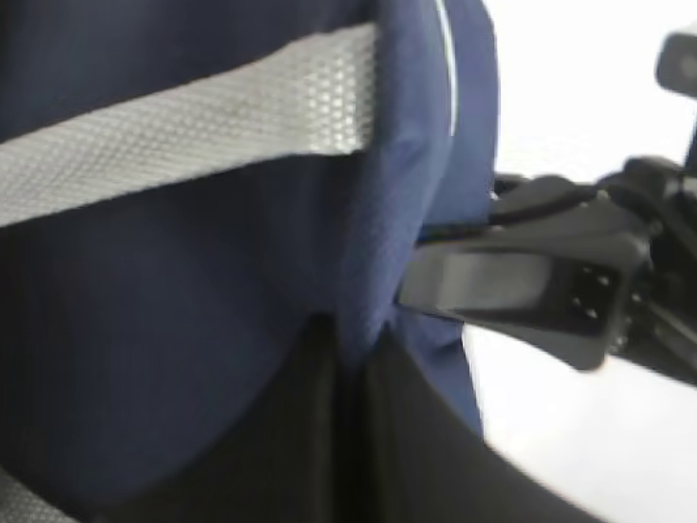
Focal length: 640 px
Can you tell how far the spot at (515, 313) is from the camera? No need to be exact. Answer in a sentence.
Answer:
I'd say 30 cm.
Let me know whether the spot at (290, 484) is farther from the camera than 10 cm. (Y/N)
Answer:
N
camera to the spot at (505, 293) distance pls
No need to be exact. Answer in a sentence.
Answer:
That's 30 cm.
